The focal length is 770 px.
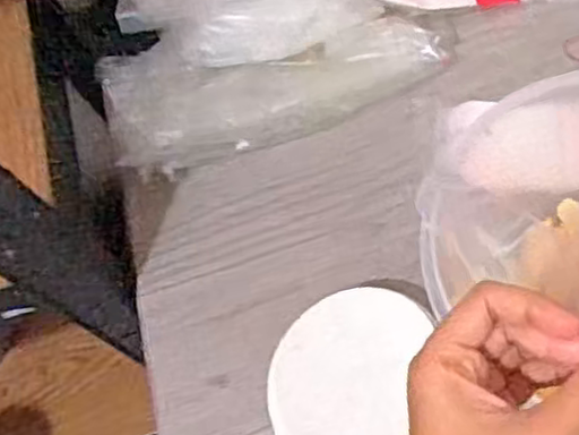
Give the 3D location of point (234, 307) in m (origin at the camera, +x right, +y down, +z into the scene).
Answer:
(-0.035, 0.067, 0.633)

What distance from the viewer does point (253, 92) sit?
2.275 feet

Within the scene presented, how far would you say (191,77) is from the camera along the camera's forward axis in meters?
0.716

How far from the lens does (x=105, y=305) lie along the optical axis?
2.279 ft

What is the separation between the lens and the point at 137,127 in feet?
2.282

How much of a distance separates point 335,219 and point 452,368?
372mm

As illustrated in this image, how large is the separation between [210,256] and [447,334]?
1.294 ft

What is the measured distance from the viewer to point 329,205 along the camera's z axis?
66.0 centimetres

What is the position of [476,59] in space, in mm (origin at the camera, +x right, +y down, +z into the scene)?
(173, -146, 686)

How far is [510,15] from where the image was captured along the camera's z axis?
0.690 meters

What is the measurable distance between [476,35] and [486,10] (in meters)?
0.027

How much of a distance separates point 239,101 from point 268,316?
0.618 ft

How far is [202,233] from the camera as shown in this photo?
68.0 centimetres

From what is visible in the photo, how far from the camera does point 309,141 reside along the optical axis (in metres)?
0.698

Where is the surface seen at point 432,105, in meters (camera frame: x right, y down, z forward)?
(0.125, -0.096, 0.656)

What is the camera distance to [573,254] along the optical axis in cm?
48.3
